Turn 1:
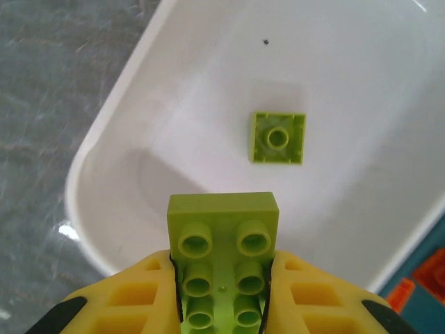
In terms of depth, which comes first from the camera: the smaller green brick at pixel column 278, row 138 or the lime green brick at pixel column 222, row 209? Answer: lime green brick
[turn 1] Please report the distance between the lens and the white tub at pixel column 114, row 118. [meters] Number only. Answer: 0.126
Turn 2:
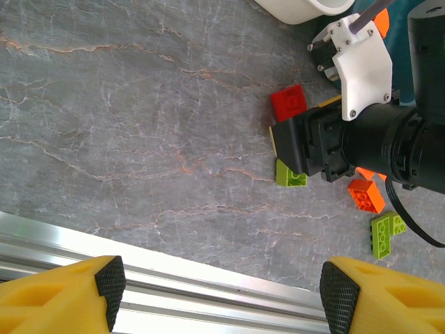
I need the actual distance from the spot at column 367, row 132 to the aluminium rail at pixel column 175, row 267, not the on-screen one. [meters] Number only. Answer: 0.220
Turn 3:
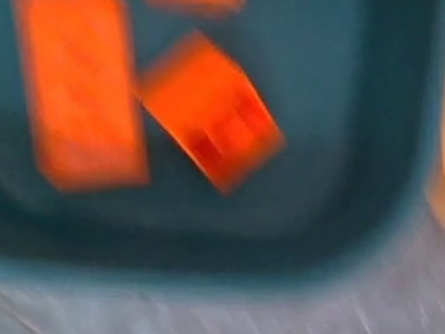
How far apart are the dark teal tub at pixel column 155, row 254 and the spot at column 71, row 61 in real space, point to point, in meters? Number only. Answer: 0.073
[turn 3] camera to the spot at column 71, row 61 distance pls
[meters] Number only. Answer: 0.238
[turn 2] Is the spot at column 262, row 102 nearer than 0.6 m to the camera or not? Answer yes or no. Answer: Yes
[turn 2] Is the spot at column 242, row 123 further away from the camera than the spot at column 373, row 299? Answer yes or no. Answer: Yes
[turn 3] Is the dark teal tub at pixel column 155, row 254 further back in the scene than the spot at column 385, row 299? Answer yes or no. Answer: No
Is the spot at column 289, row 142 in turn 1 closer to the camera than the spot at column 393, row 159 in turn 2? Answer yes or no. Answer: Yes
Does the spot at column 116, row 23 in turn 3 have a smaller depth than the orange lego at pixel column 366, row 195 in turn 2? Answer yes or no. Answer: Yes
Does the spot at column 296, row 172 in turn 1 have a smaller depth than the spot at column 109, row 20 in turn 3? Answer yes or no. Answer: Yes
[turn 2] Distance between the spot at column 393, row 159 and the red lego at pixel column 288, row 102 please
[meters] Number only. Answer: 0.140
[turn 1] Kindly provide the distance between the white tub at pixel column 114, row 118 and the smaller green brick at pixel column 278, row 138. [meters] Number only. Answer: 0.095
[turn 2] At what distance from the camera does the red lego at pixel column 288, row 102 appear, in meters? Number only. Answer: 0.310
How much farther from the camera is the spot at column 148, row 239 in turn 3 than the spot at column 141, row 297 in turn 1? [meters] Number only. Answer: 0.175
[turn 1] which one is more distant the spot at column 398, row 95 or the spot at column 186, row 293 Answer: spot at column 398, row 95
